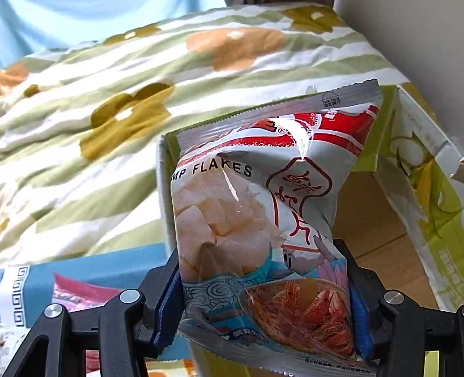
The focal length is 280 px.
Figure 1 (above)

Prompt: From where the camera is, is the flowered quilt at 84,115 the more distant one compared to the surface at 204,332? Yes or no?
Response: Yes

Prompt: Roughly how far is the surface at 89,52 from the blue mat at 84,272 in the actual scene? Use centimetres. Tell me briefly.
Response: Looks like 84.3 cm.

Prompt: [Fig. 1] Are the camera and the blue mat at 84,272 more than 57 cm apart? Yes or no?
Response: No

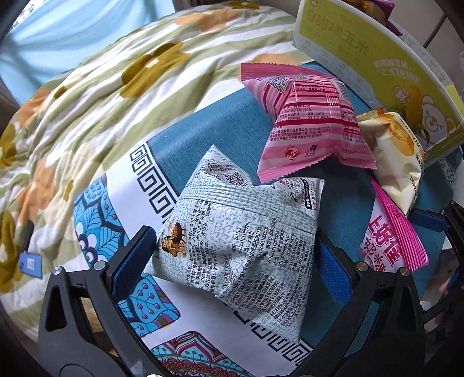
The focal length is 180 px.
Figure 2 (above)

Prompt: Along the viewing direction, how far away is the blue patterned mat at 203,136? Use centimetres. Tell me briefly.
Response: 16.5 cm, roughly.

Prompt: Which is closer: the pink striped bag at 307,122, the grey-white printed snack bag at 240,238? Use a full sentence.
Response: The grey-white printed snack bag is closer to the camera.

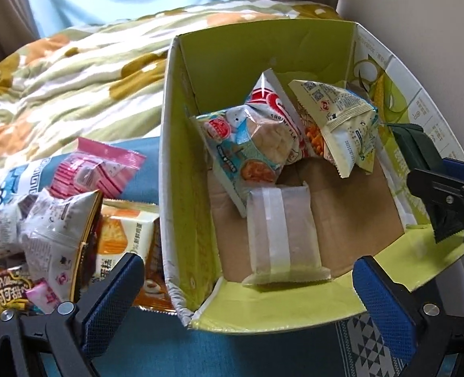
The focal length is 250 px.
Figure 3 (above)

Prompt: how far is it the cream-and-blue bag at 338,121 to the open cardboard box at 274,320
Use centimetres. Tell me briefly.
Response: Approximately 18.6 cm.

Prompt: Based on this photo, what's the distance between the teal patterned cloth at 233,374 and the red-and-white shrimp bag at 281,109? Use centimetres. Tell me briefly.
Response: ~26.3 cm

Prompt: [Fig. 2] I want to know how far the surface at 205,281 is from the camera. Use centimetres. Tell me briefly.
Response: That's 7.6 cm.

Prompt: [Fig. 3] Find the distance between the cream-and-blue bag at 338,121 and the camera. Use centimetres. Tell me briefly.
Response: It's about 21.7 cm away.

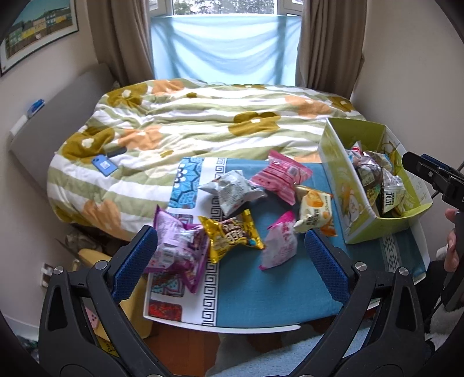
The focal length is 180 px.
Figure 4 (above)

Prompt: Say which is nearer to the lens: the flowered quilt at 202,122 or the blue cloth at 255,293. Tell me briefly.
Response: The blue cloth is closer.

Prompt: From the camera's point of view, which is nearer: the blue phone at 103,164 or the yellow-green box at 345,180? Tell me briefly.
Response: The yellow-green box is nearer.

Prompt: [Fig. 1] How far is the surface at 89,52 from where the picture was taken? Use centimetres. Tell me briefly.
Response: The surface at 89,52 sits about 80.6 cm away.

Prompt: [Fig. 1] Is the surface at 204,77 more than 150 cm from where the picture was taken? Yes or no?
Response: No

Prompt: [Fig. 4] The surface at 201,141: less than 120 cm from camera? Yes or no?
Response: Yes

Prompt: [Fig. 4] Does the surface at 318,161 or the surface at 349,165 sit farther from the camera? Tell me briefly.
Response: The more distant is the surface at 318,161.

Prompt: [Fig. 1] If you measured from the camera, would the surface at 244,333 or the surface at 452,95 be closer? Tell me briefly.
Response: The surface at 244,333 is nearer.

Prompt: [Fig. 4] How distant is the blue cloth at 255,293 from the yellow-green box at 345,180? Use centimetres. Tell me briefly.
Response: My estimate is 28.3 cm.

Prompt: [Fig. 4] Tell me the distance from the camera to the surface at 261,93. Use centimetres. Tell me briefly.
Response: 101.1 cm, roughly.

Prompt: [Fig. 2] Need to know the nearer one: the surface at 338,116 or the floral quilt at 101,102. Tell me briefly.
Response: The surface at 338,116 is the nearer one.

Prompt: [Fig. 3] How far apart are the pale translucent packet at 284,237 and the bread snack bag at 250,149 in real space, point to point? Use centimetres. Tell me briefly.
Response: Around 8.7 cm, point to point.

